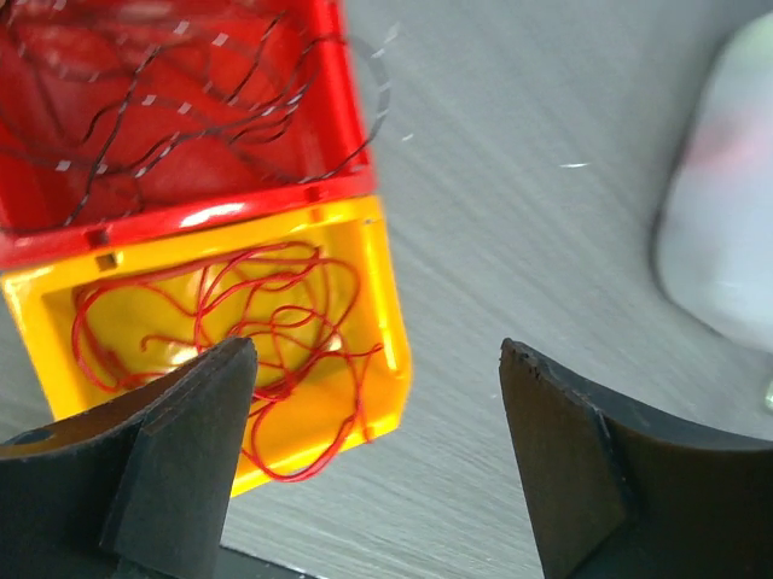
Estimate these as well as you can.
> How much further along its pointing direction must the tool tip go to reach the level of the yellow bin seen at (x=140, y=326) in cm?
6.9 cm.
> The red plastic tray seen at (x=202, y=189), left of the hand or right of it?
Left.
> Please report the left/right offset of the yellow bin from the gripper. I need it in cm.
13.0 cm to the left.
